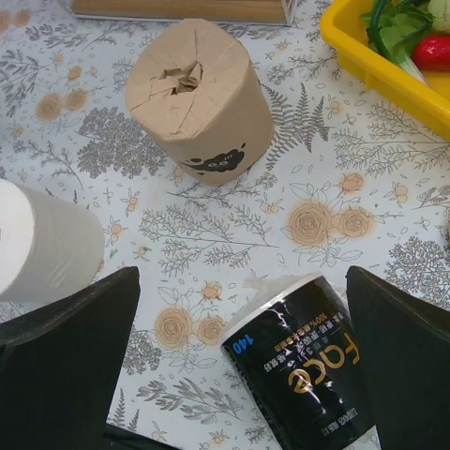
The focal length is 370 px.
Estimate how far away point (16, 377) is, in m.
0.070
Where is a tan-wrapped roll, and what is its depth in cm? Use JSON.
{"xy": [193, 91], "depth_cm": 28.8}
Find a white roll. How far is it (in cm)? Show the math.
Position in the image: (21, 244)
Endpoints: (24, 187), (24, 301)
Span in pixels = 301 − 187 = 114 px
Real span ≈ 10.6 cm
Distance = focal length × real span ÷ span in pixels = 370 × 10.6 ÷ 114 = 34.4 cm
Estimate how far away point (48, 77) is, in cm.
47.8
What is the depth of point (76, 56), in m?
0.472
